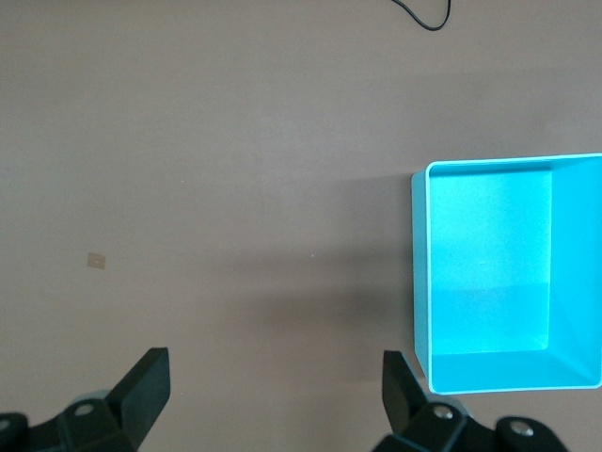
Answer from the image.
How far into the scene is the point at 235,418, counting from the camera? about 61.2 centimeters
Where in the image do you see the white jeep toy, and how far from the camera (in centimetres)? I'd need a view that shows the white jeep toy, and this one doesn't.
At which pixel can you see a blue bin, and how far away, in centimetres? 419,283, 54.7 centimeters
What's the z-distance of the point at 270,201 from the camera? about 57.9 centimeters
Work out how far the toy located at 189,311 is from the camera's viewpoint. I don't see the toy anywhere in the frame.
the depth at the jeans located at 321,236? I'd need a view that shows the jeans, and this one doesn't.
